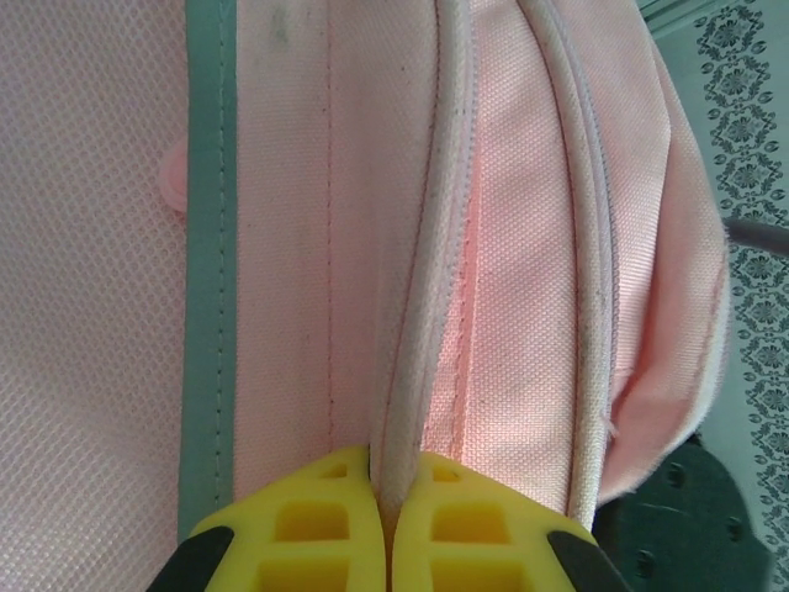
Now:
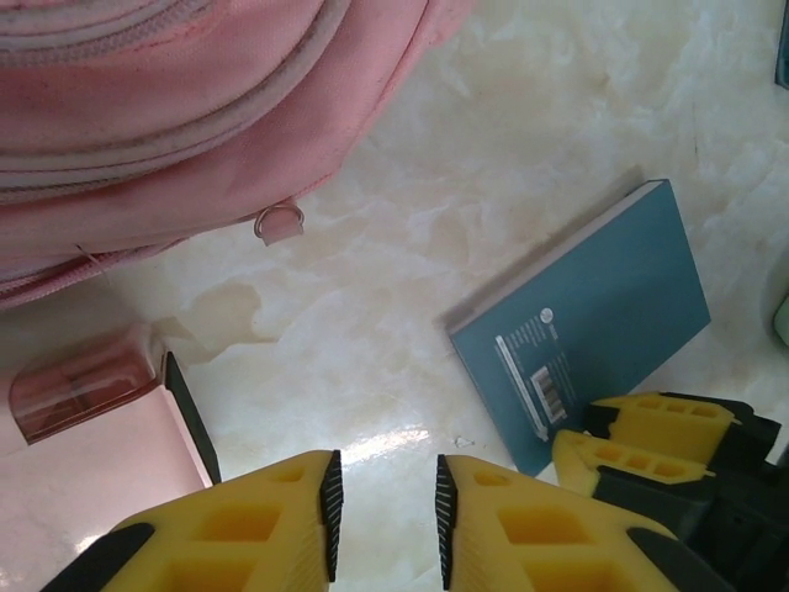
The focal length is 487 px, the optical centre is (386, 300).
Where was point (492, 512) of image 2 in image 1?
on the gripper
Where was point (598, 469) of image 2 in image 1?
out of view
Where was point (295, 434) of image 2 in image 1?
out of view
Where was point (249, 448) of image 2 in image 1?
out of view
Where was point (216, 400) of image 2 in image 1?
out of view
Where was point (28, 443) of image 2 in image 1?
out of view
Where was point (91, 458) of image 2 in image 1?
out of view
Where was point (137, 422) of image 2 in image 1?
out of view
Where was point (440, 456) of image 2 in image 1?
on the gripper
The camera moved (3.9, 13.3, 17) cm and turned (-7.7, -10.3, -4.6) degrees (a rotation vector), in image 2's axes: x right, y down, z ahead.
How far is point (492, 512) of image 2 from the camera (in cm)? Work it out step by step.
Same point in image 1: it moves with the camera, so can't triangulate
Depth ~ 6.8 cm
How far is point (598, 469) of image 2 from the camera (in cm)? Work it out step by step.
Same point in image 1: out of view, so can't triangulate
Depth ~ 19.3 cm
